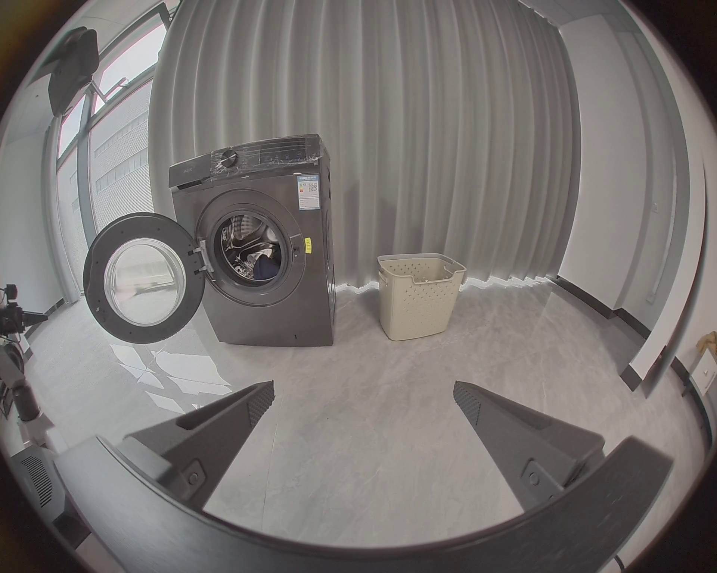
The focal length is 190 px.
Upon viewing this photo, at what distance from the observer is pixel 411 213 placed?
3.811ft

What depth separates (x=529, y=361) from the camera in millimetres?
705

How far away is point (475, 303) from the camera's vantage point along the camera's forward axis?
3.905ft

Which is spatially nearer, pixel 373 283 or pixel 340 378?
pixel 340 378

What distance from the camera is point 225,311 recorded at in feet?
2.430

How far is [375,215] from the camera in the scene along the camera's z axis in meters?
1.178

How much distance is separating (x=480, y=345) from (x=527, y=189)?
1.232 meters

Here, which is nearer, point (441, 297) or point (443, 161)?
point (441, 297)

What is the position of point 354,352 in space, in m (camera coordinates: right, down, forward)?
(-0.023, 0.297, 0.839)

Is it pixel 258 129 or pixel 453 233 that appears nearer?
pixel 258 129

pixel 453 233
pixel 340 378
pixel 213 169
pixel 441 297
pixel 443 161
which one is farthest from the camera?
pixel 453 233

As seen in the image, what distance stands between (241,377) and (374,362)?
56.4 cm

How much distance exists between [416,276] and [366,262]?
396 millimetres

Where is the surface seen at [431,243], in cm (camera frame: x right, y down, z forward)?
(48.5, -28.7, 123.7)

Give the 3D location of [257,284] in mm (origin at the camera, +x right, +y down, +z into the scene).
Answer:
(-418, -4, 738)

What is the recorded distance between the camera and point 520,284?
1447 mm

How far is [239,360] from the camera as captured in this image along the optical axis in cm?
76.2

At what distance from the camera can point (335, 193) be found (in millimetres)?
1068

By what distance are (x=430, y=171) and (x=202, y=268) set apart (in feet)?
4.157

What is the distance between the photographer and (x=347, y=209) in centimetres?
111.8

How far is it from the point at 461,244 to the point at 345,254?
0.818 m

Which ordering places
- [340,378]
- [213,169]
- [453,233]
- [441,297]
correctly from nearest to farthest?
[213,169] → [340,378] → [441,297] → [453,233]

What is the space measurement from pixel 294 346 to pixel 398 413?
531 mm
